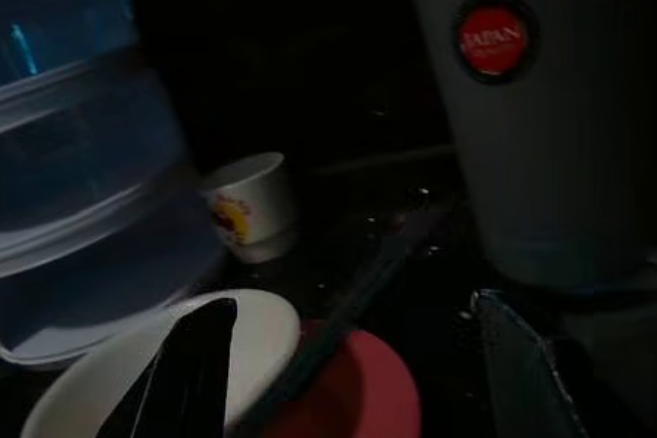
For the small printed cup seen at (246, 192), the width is 74 mm.
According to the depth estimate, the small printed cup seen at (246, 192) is 507 mm from the camera.
